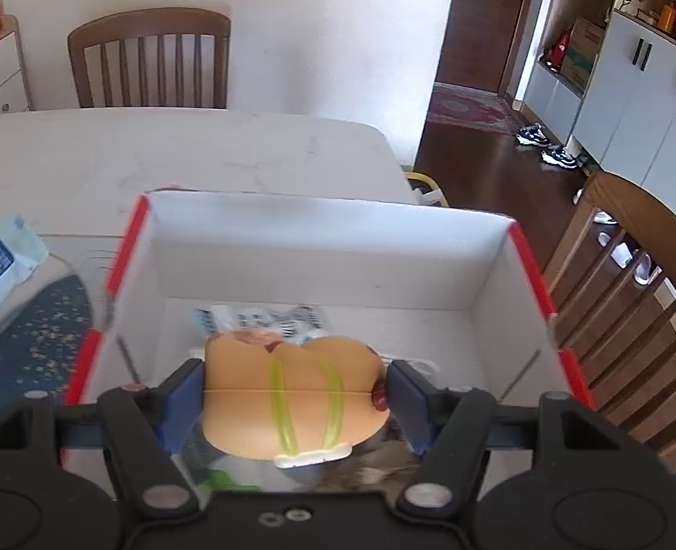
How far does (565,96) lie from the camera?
224.9cm

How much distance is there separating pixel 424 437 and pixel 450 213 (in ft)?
0.779

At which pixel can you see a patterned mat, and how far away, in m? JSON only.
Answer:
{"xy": [28, 334], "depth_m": 0.308}

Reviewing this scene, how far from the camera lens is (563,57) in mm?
2201

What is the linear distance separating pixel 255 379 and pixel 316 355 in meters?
0.022

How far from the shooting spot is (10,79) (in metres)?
0.956

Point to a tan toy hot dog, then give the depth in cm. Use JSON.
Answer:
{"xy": [294, 388], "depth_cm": 13.3}

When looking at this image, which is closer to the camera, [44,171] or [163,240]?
[163,240]

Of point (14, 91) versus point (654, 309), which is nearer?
point (14, 91)

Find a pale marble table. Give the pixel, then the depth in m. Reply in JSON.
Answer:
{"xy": [130, 149], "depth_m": 0.514}

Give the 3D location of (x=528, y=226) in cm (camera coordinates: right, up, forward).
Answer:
(85.6, 21.1, 186.5)

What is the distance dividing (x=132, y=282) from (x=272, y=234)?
108 millimetres

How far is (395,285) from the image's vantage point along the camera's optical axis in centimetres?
36.4

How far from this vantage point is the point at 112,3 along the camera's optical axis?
0.954m

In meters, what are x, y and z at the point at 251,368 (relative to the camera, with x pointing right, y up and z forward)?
(-0.026, -0.029, 0.134)

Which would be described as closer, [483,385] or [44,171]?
[483,385]

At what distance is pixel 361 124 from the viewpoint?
628mm

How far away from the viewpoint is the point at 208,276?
0.345m

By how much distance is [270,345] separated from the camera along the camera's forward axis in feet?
0.476

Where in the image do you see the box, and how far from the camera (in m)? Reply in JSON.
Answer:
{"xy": [327, 239], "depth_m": 0.328}

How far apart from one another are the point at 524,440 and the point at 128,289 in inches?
9.23
